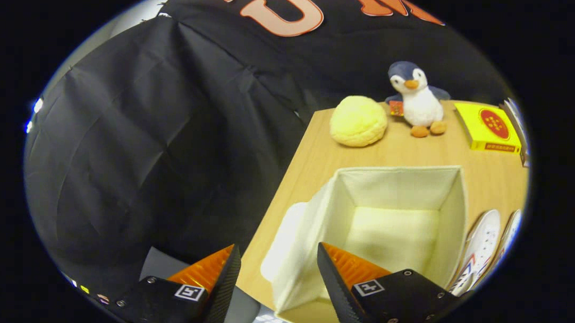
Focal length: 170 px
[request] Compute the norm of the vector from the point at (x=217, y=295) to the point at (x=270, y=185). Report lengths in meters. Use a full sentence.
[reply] The estimated distance from the point at (x=270, y=185) to the point at (x=217, y=295) is 0.970 m.
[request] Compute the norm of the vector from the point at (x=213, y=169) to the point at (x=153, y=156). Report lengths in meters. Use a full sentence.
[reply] The estimated distance from the point at (x=153, y=156) to the point at (x=213, y=169) is 0.304 m.
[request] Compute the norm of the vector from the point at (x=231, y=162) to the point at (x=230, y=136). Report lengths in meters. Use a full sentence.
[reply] The estimated distance from the point at (x=230, y=136) to the point at (x=231, y=162) is 0.154 m.
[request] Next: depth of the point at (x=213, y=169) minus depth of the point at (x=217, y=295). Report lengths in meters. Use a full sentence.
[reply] The point at (x=213, y=169) is more remote from the camera than the point at (x=217, y=295) by 0.730 m.
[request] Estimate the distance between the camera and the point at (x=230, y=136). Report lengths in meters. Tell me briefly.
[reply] The depth of the point at (x=230, y=136) is 0.848 m.
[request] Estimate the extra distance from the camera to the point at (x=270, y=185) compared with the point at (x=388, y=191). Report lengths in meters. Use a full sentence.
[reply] Compared with the point at (x=388, y=191), the point at (x=270, y=185) is farther from the lens by 0.727 m.
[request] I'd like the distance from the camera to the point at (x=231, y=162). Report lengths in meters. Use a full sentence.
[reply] The estimated depth of the point at (x=231, y=162) from the camera is 0.860 m.
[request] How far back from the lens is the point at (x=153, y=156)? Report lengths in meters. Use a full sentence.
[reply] By my estimate, the point at (x=153, y=156) is 0.577 m from the camera.
